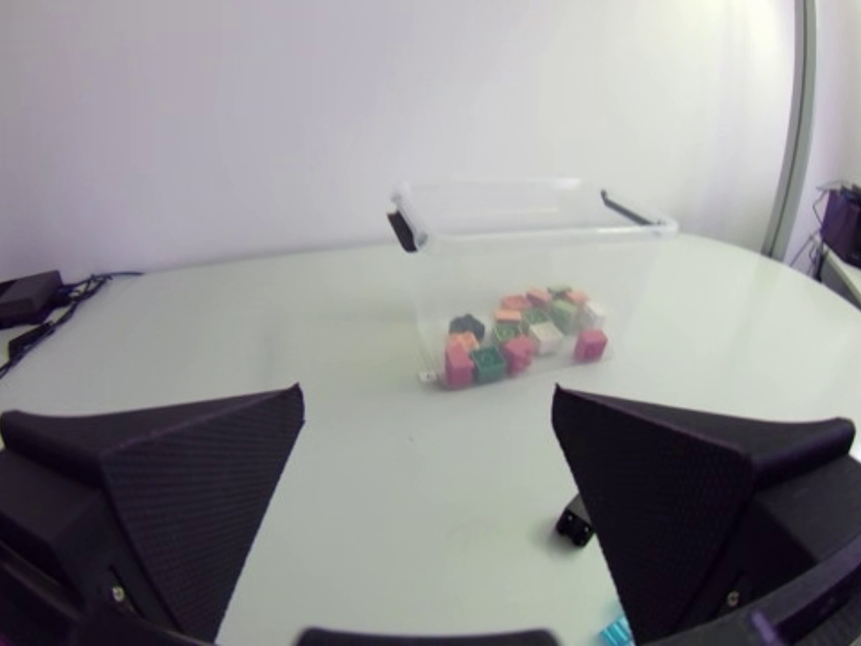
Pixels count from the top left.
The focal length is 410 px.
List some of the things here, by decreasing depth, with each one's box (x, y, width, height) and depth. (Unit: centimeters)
1. small colored cube: [574, 328, 34, 34], 43.7 cm
2. small colored cube: [500, 336, 35, 39], 41.3 cm
3. small colored cube: [529, 323, 34, 32], 41.3 cm
4. small colored cube: [470, 348, 38, 36], 41.1 cm
5. small colored cube: [579, 301, 27, 27], 41.0 cm
6. small colored cube: [445, 343, 30, 45], 40.2 cm
7. small colored cube: [549, 300, 30, 34], 39.8 cm
8. clear plastic storage box: [389, 179, 289, 210], 35.3 cm
9. small black object: [556, 493, 38, 54], 25.5 cm

